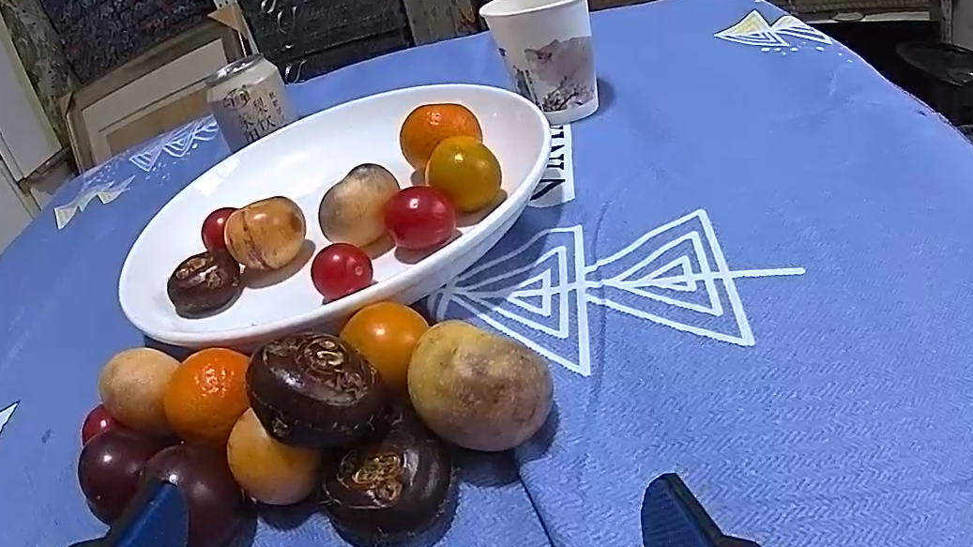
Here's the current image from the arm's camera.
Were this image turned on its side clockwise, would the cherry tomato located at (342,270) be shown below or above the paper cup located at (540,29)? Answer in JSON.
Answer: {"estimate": "above"}
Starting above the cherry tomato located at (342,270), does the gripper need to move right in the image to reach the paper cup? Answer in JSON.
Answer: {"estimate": "yes"}
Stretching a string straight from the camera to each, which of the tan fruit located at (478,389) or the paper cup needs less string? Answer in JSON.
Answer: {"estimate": "the tan fruit"}
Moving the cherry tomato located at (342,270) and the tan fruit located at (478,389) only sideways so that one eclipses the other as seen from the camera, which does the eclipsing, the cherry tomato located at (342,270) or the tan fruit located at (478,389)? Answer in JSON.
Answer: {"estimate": "the tan fruit"}
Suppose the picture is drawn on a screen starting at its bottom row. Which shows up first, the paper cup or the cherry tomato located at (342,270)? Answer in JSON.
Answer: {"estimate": "the cherry tomato"}
